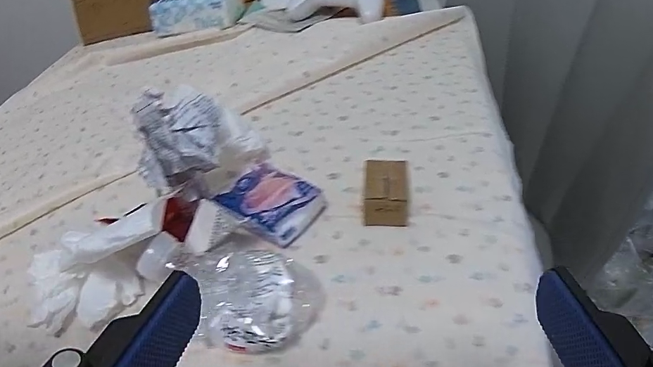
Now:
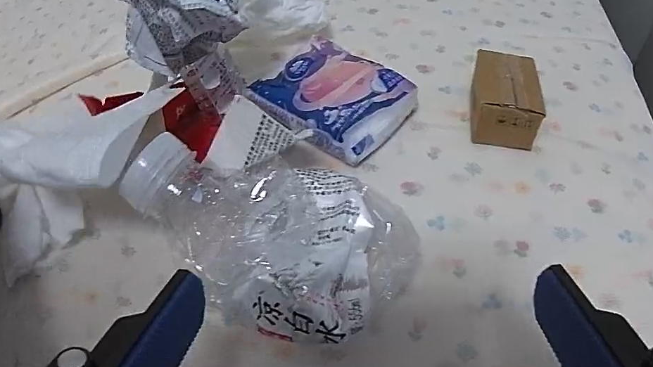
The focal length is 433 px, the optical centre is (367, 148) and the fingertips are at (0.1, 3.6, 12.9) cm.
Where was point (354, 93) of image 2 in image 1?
[281, 199]
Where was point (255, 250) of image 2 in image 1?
[220, 298]
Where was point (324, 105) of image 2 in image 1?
[261, 209]
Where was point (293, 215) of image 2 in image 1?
[243, 278]
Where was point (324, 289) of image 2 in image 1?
[263, 318]
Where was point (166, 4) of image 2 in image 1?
[170, 148]
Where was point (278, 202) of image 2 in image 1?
[235, 271]
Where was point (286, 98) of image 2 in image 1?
[236, 205]
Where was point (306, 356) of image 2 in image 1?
[256, 362]
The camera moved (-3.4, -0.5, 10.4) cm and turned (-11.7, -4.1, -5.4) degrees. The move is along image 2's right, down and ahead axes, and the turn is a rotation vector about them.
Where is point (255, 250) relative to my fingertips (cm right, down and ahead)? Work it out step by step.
Match in image 1: (220, 298)
Lens distortion: too large to triangulate
Depth: about 14.6 cm
Right of the camera: about -3.9 cm
Down from the camera: about 3.6 cm
Offset = (right, down, depth) - fingertips = (-3.9, 3.6, 14.6) - (0.1, 3.6, 12.9) = (-4.0, 0.0, 1.7) cm
Would the fingertips close on that exact spot? no
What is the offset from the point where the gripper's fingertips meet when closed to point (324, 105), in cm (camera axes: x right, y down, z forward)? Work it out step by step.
Match in image 1: (261, 209)
Lens distortion: too large to triangulate
Depth: about 19.7 cm
Right of the camera = (x - centre x) * depth / focal length = (324 - 367) * 19.7 / 433 = -2.0 cm
Down from the camera = (y - centre y) * depth / focal length = (105 - 148) * 19.7 / 433 = -2.0 cm
Offset = (right, down, depth) - fingertips = (-2.0, -2.0, 19.7) - (0.1, 3.6, 12.9) = (-2.1, -5.6, 6.8) cm
Would the fingertips close on that exact spot? no
